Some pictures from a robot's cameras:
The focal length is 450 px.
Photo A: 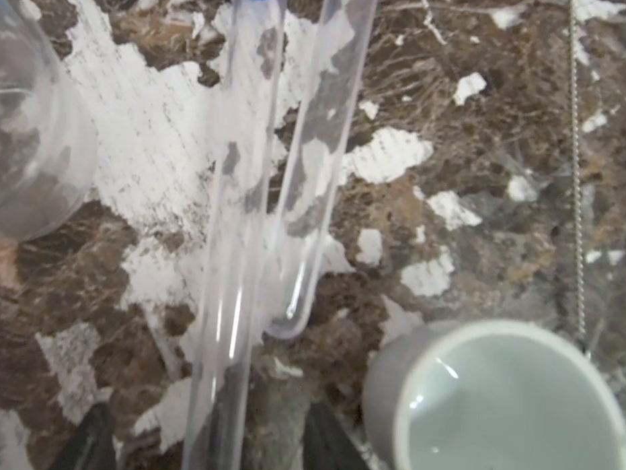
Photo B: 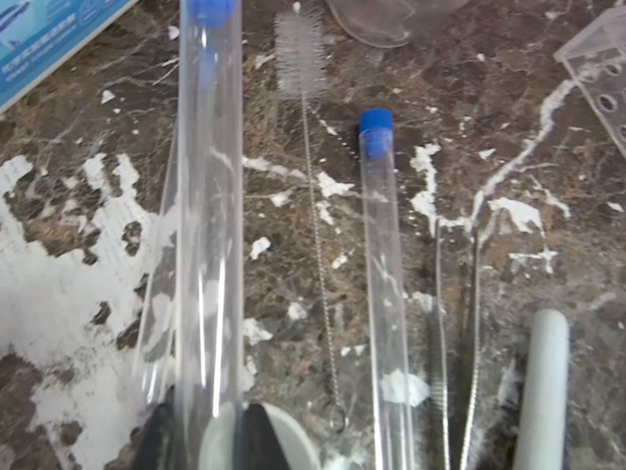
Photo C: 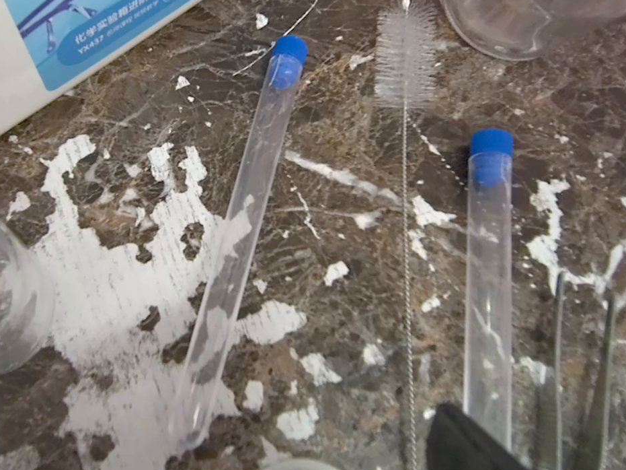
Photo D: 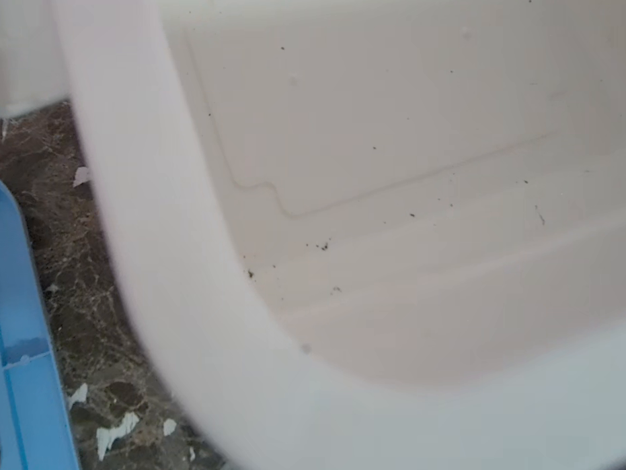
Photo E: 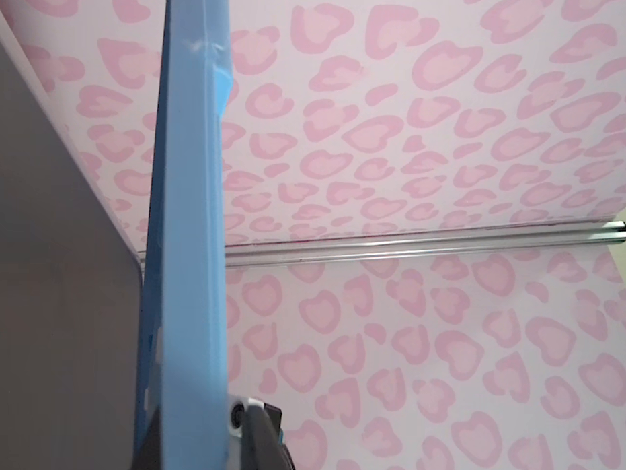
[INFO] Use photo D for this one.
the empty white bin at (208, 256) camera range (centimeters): 5.1
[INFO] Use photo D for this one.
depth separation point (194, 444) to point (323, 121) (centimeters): 4.2
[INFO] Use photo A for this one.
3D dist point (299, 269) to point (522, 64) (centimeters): 8.9
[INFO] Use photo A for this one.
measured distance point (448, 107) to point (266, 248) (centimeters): 6.7
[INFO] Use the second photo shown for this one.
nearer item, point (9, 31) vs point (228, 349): point (228, 349)
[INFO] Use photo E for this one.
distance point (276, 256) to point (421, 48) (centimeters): 45.9
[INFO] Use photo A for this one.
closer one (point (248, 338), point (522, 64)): point (248, 338)
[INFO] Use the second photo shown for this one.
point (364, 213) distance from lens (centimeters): 23.4
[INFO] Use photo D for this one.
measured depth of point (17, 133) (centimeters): 19.5
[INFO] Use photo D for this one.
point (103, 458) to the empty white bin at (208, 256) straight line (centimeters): 18.3
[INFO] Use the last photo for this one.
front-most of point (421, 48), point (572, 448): point (421, 48)
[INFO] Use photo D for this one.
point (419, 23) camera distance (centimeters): 27.7
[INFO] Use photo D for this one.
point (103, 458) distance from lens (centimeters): 19.2
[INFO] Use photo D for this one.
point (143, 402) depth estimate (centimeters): 20.1
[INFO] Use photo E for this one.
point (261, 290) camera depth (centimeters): 84.9
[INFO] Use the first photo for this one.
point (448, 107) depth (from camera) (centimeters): 14.2
